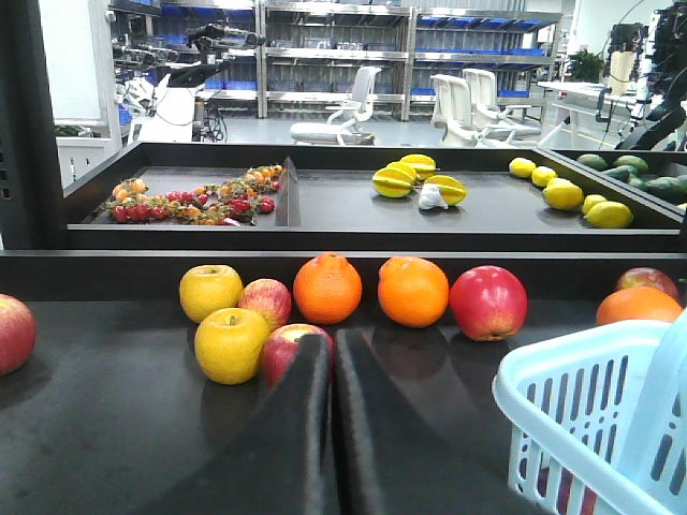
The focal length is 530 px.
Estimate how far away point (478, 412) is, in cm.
55.2
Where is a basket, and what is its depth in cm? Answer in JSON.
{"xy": [571, 392], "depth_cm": 40.1}
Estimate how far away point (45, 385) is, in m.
0.57
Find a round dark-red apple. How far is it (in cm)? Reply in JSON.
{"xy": [487, 299], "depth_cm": 64.6}
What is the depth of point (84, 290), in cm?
74.4
